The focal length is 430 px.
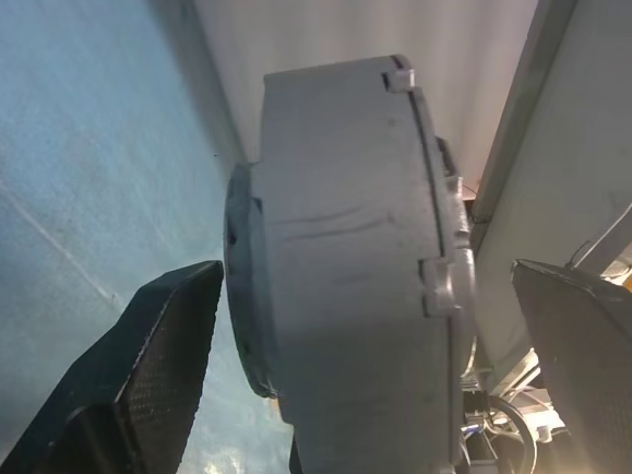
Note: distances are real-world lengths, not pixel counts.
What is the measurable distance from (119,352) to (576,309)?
8.0 cm

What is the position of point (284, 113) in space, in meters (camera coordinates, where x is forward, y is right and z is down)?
(0.089, -0.006, -0.026)

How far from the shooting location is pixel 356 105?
0.087m

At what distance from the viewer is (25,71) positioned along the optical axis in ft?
0.576

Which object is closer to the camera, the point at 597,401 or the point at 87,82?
the point at 597,401

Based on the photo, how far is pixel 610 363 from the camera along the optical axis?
6.9 cm

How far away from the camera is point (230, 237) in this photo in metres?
0.082

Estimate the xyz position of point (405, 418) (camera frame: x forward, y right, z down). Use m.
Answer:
(0.081, 0.017, 0.034)

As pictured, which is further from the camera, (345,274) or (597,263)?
(597,263)

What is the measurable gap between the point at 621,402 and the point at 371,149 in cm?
5.9

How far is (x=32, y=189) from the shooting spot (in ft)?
0.540

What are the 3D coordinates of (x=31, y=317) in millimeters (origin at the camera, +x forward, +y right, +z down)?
(150, -100, 28)

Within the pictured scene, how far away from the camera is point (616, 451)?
0.070m

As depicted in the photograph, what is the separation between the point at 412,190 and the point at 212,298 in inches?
2.09

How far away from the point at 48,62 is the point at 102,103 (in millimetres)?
51

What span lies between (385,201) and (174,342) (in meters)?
0.045

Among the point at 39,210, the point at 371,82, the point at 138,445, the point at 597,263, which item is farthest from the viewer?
the point at 597,263

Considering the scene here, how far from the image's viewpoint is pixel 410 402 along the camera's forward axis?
0.079 metres

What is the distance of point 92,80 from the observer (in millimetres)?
240

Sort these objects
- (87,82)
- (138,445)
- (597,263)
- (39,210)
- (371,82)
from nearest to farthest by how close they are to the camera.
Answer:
1. (138,445)
2. (371,82)
3. (39,210)
4. (87,82)
5. (597,263)

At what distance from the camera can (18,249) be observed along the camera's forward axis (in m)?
0.150

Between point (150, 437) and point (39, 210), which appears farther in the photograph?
point (39, 210)

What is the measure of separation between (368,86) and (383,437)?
7.1 centimetres
